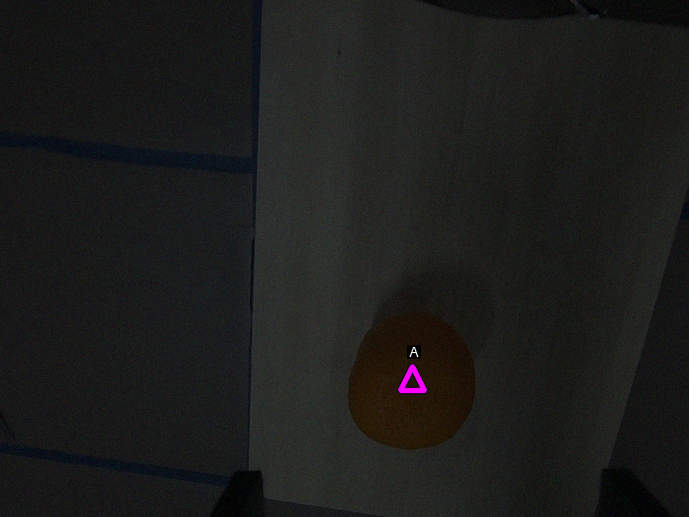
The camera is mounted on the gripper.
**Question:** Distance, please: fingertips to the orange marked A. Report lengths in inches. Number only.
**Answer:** 4.0

